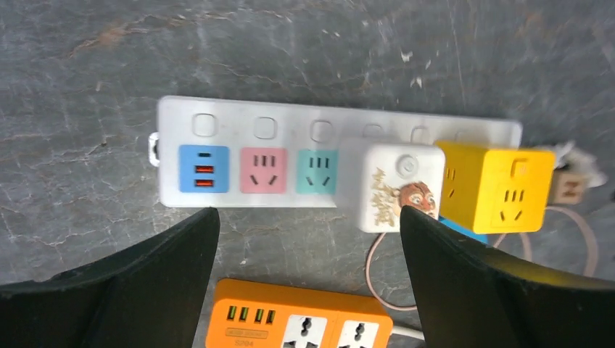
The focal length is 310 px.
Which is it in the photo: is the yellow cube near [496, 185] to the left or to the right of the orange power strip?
right

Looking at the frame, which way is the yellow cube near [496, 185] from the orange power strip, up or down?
up

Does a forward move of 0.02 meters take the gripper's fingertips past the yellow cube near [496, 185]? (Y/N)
N

